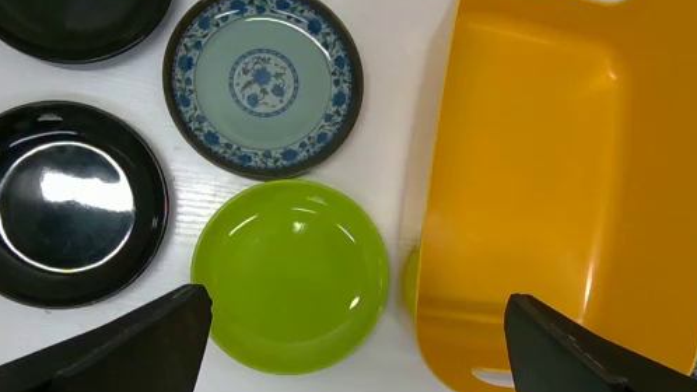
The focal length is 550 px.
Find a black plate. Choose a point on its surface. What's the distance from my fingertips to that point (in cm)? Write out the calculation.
Where the fingertips would meet: at (354, 300), depth ≈ 14.9 cm
Black plate: at (58, 192), depth ≈ 40.2 cm
Ahead = object depth - fingertip depth = 40.2 - 14.9 = 25.3 cm
Right of the fingertips ≈ -22.8 cm
Down from the fingertips ≈ -5.1 cm
Straight-line distance = sqrt(ahead^2 + right^2 + down^2) = sqrt(25.3^2 + (-22.8)^2 + (-5.1)^2) = 34.4 cm
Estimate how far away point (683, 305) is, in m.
0.39
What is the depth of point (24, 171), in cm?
39.7
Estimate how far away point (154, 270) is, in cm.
42.1
